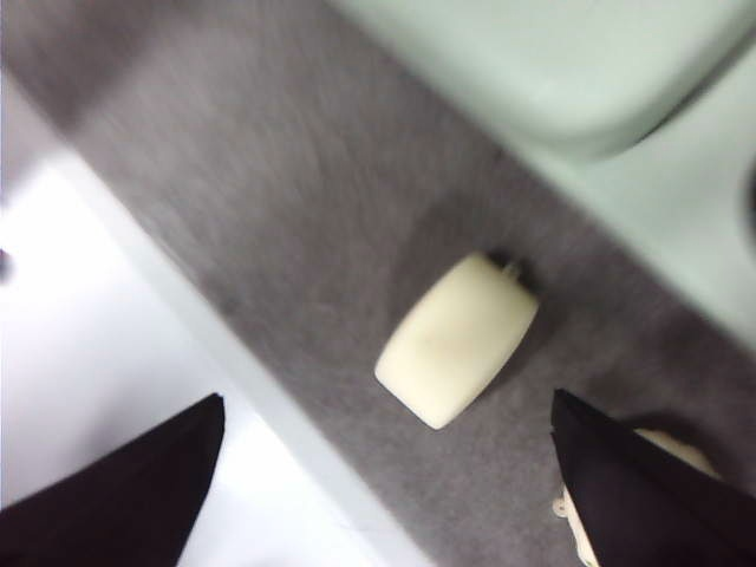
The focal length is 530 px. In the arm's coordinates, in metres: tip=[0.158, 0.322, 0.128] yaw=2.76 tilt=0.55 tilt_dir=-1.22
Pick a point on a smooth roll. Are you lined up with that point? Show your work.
Smooth roll: pixel (457, 340)
Going straight down, the gripper lands at: (454, 377)
Gap right in the image ≈ 0.001 m
Gap up in the image ≈ 0.012 m
Image right, in the arm's axes = (cos(yaw), sin(yaw)) = (cos(2.76), sin(2.76)) = (-0.928, 0.372)
Image up, in the arm's axes = (-sin(yaw), cos(yaw)) = (-0.372, -0.928)
Move = gap right * image right + gap up * image up = 0.001 * (-0.928, 0.372) + 0.012 * (-0.372, -0.928) = (-0.005, -0.011) m
Goal = tip + move = (0.158, 0.322) + (-0.005, -0.011) = (0.153, 0.311) m
Length of the move = sqrt((-0.005)^2 + (-0.011)^2) = 0.012 m
Lined up (within 0.02 m)? 0.012 < 0.02, so yes
